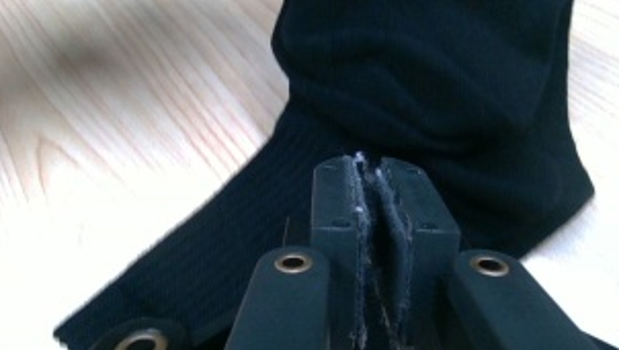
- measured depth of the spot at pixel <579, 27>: 18 centimetres
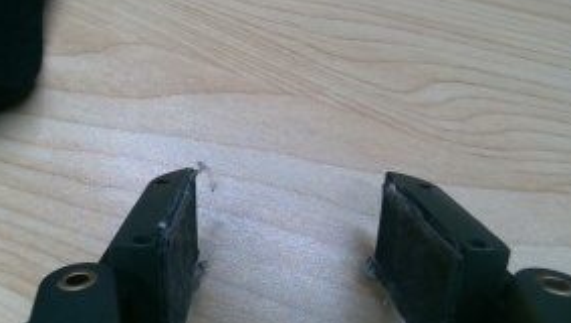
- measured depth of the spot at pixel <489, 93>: 14 centimetres
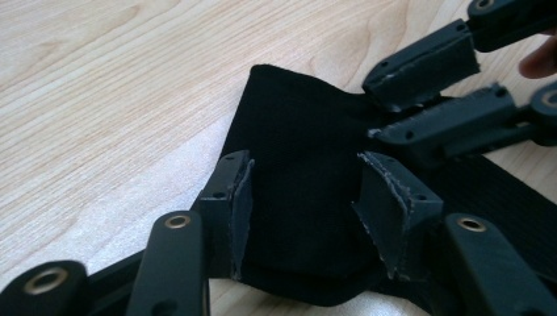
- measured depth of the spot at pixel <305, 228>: 10 centimetres
